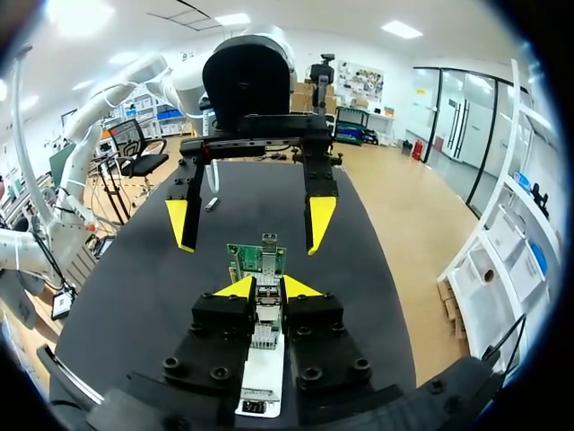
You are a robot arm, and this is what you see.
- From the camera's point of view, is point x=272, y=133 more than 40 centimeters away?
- no
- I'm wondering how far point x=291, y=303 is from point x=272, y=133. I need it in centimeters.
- roughly 12.9 centimeters
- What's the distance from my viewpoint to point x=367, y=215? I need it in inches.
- roughly 18.5 inches
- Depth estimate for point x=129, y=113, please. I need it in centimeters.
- roughly 216.8 centimeters
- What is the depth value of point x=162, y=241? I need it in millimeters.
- roughly 392 millimeters
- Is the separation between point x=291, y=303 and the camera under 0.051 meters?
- no
